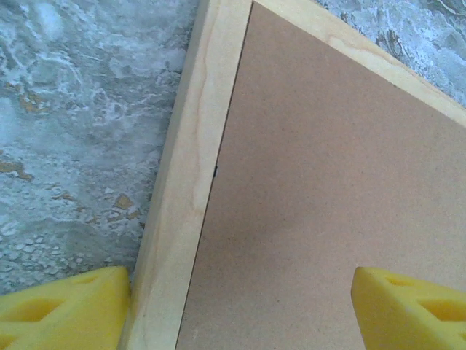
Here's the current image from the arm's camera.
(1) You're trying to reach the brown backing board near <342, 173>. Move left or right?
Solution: right
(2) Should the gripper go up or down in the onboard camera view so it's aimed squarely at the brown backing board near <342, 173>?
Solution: up
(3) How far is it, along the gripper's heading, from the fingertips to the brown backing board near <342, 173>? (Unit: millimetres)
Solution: 54
